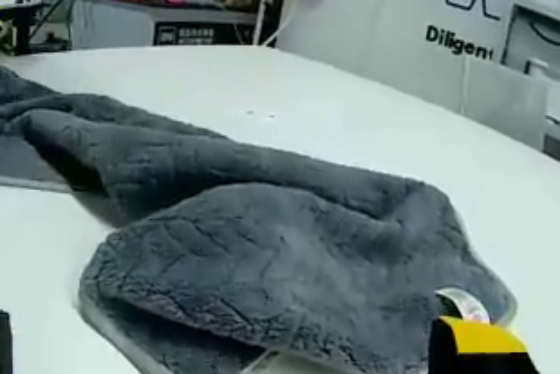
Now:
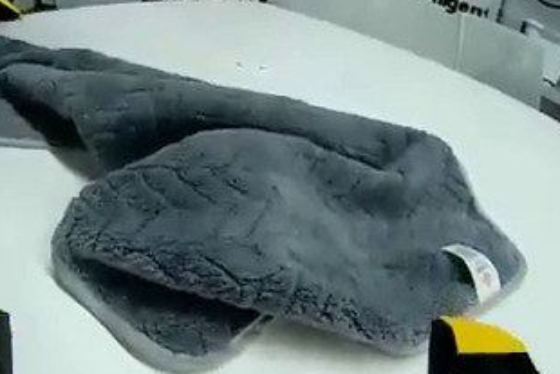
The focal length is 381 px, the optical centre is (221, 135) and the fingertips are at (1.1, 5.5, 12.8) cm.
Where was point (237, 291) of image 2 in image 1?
[248, 330]
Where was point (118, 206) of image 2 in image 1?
[142, 253]
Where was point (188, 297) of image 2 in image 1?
[204, 334]
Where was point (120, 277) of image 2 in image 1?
[143, 315]
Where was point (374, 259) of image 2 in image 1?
[372, 302]
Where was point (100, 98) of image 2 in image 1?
[123, 150]
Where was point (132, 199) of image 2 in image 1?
[155, 247]
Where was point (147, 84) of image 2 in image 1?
[166, 138]
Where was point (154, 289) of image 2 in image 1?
[174, 327]
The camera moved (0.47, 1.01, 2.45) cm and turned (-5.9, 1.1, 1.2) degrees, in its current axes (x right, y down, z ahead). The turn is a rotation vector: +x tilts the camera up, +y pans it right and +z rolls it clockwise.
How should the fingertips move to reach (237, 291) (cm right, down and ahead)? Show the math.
Same point in image 1: (248, 330)
Lens distortion: too large to triangulate
Depth by eye ~ 16.1 cm
Right of the camera ~ 0.7 cm
Down from the camera ~ 7.1 cm
From the fingertips = (right, down, depth) - fingertips = (0.7, 7.1, 16.1) - (1.1, 5.5, 12.8) = (-0.4, 1.6, 3.3) cm
Between the fingers? no
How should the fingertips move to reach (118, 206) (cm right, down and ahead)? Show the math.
Same point in image 1: (142, 253)
Lens distortion: small
Without the rotation = (142, 253) rotated by (5.9, -1.1, -1.2) degrees = (139, 213)
Parallax in x = 139 - 118 = 21 px
Pixels from centre = 139 - 221 = -82 px
Depth = (focal length * move right - pixels from centre * move ahead) / parallax = (381 * 0.47 - (-82) * 2.45) / 21 = (179.07 - (-200.9)) / 21 = 379.97 / 21 = 18.1 cm
Right of the camera ~ -5.1 cm
Down from the camera ~ 3.5 cm
From the fingertips = (right, down, depth) - fingertips = (-5.1, 3.5, 18.1) - (1.1, 5.5, 12.8) = (-6.2, -2.0, 5.3) cm
Between the fingers? no
